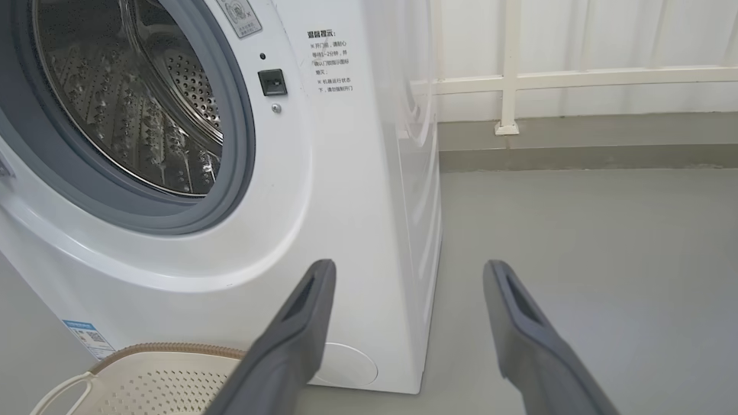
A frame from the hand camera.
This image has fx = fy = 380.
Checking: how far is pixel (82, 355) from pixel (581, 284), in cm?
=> Approximately 88.5 cm.
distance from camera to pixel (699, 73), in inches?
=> Approximately 33.8 in.
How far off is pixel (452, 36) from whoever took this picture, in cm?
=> Approximately 98.3 cm.
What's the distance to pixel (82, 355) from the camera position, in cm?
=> Approximately 69.0 cm.
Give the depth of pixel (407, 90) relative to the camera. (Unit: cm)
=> Approximately 38.6 cm.
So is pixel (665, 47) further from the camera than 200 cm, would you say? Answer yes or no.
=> No.
